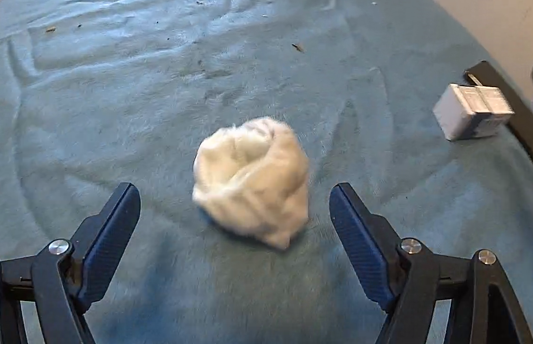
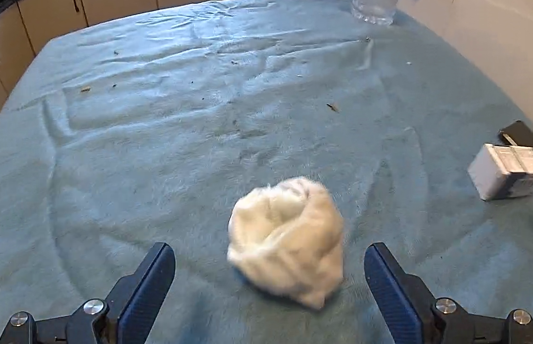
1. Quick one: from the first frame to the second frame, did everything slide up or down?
down
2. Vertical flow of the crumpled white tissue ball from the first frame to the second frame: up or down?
down
